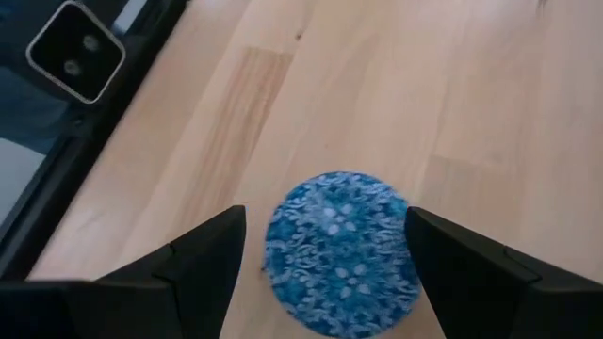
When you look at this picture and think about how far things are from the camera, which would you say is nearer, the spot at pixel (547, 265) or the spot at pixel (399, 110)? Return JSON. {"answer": "spot at pixel (547, 265)"}
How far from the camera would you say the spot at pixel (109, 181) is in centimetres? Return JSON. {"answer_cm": 18.1}
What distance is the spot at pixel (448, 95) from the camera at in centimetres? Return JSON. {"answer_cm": 17.3}
